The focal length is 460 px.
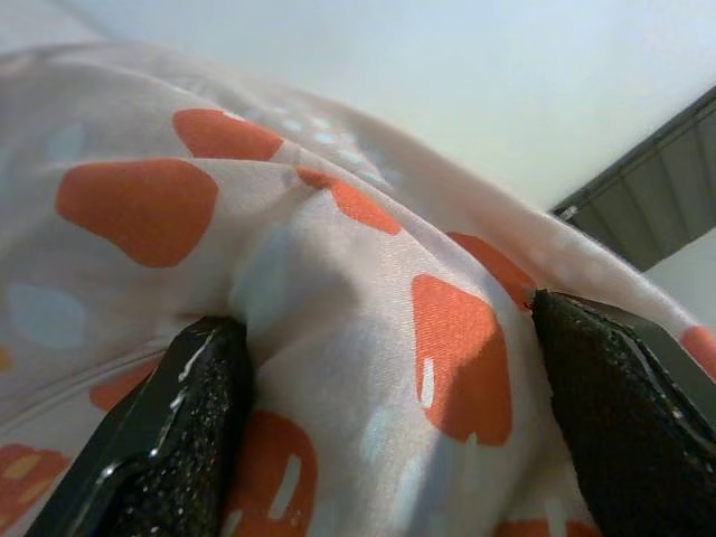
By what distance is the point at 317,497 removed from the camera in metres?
0.07

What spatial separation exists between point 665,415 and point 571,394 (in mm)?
23

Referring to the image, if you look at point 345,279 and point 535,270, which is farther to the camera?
point 535,270

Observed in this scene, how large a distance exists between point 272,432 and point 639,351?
6.2 centimetres

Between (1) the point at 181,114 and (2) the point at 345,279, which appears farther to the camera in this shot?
(1) the point at 181,114

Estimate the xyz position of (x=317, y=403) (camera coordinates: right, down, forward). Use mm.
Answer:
(-7, 22, 75)

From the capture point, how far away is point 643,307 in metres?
0.10

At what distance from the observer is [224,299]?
3.65 inches

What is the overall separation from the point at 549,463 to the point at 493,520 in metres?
0.02

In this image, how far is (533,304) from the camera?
0.339 ft

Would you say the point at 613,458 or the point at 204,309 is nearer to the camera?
the point at 613,458

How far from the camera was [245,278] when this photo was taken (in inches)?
3.53

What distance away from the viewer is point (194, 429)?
67 mm

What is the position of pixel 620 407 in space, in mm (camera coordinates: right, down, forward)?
(42, 22, 71)

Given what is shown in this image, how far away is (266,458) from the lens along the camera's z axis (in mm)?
76

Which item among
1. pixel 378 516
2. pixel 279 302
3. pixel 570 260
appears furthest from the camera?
pixel 570 260

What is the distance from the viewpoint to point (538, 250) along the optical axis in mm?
114

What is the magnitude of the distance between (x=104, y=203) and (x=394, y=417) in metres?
0.08

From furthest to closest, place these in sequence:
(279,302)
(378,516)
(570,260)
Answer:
(570,260) > (279,302) > (378,516)

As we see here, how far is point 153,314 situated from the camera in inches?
3.72

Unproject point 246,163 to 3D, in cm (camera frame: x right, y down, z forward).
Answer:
(-2.5, -2.4, 10.1)

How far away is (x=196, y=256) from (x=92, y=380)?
3.5cm

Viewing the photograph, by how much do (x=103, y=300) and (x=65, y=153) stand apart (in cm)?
4.1
